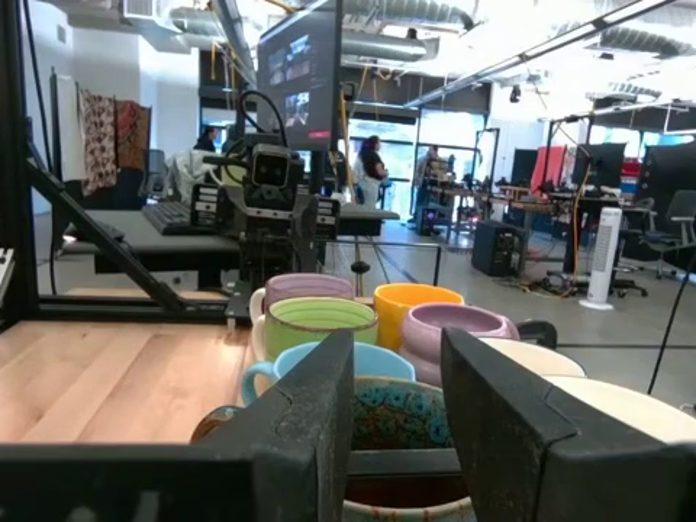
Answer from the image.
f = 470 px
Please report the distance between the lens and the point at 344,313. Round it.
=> 40 centimetres
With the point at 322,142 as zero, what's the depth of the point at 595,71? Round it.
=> 453 centimetres
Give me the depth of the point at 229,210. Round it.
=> 59 centimetres
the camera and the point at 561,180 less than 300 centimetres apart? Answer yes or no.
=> No
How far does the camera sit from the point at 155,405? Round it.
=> 50 centimetres
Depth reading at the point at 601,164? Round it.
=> 488 centimetres
